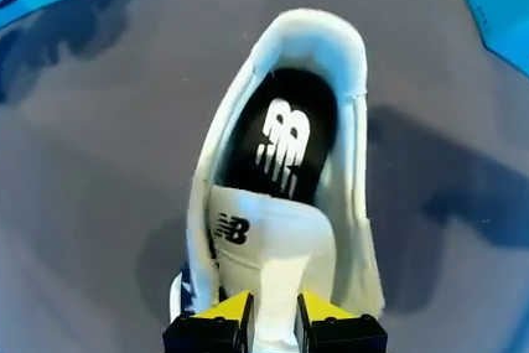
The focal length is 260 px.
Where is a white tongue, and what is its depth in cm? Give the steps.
Pixel: (274, 242)
Endpoints: (219, 270), (333, 270)
Apparent size = 333 - 219 = 114 px
True size ≈ 4.8 cm
Depth = focal length * true size / apparent size = 260 * 4.8 / 114 = 10.9 cm
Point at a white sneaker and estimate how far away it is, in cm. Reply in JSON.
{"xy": [276, 211], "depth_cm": 10.2}
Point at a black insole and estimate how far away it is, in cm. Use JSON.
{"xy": [285, 130], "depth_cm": 15.8}
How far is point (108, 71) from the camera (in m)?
0.18
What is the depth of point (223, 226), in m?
0.11
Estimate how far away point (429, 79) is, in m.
0.22
